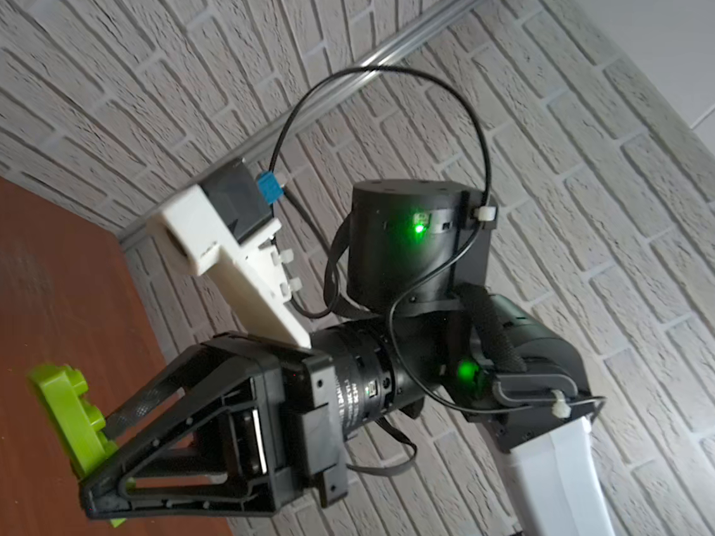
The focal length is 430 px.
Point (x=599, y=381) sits 744 mm from the camera.
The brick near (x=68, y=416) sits 143 mm from the camera.
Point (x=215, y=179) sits 201 mm from the camera.
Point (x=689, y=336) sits 751 mm from the camera.
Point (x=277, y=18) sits 693 mm from the camera.
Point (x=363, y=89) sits 874 mm from the camera.
